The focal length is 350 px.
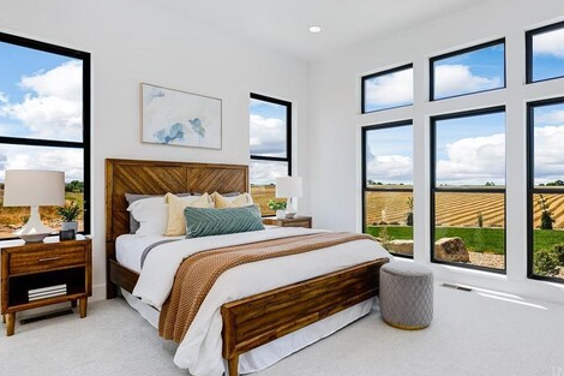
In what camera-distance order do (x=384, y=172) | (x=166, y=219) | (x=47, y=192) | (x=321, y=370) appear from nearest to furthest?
(x=321, y=370) < (x=47, y=192) < (x=166, y=219) < (x=384, y=172)

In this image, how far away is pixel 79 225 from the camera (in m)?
3.79

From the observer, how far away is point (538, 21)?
332 centimetres

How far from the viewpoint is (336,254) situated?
2.83 metres

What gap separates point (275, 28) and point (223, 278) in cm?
351

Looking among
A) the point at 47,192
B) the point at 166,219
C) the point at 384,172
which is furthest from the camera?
the point at 384,172

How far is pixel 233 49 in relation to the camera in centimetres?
481

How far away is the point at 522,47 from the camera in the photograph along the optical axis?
11.4 ft

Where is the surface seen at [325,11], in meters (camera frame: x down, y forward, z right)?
(-2.05, 4.03, 0.52)

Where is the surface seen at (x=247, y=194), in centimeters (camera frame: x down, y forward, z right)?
(7, 453, -41)

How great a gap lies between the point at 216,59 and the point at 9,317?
11.2 ft

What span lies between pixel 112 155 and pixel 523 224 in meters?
4.39

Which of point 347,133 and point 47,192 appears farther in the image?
point 347,133

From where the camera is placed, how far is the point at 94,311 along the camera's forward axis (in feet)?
11.2

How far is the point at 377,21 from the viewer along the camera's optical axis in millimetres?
4211

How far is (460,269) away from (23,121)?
15.8 ft

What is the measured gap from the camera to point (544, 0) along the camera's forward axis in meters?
3.28

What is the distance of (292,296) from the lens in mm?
2409

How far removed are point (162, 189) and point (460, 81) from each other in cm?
374

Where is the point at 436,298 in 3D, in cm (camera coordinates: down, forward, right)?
(113, 350, 159)

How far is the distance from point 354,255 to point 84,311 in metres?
2.40

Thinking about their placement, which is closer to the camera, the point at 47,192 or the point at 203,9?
the point at 47,192

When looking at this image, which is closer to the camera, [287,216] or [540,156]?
[540,156]
